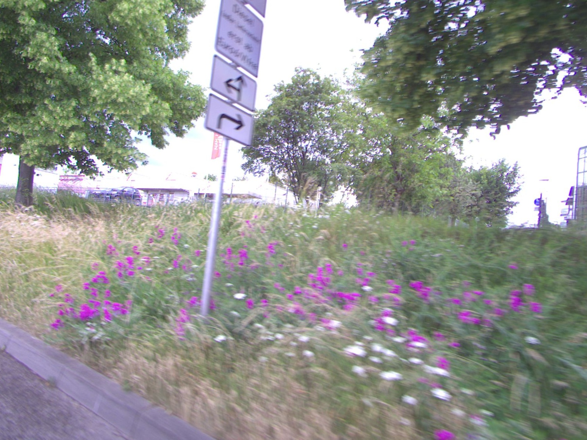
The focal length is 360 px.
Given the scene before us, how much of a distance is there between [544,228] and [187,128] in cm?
1040

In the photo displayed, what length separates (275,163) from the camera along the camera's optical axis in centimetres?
1458

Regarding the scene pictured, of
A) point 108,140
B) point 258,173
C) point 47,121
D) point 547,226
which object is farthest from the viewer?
point 258,173

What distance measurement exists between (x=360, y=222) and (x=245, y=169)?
8.97 m

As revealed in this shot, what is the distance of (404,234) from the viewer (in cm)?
613

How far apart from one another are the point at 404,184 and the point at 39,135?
15.7m

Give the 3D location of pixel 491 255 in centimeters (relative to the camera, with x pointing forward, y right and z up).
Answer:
(560, 310, -53)

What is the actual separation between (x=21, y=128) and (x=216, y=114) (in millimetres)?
7458

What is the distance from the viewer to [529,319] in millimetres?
3268

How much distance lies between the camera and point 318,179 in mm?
13273

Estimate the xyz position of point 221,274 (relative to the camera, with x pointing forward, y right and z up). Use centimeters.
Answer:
(490, -98, -70)

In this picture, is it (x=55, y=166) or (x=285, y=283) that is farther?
(x=55, y=166)

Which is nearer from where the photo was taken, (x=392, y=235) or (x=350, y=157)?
(x=392, y=235)

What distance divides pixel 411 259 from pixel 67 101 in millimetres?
8685

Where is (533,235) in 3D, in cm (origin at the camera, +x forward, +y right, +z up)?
(585, 394, -25)

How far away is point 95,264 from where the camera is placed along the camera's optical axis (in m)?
4.09

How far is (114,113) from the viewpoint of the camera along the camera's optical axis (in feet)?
27.1

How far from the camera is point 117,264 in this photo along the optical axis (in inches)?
160

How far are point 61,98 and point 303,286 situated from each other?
25.8 ft

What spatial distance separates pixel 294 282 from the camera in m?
4.66

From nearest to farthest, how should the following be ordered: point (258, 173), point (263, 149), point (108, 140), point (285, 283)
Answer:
point (285, 283) → point (108, 140) → point (263, 149) → point (258, 173)

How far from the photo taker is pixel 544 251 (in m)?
5.38

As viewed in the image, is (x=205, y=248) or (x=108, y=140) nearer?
(x=205, y=248)
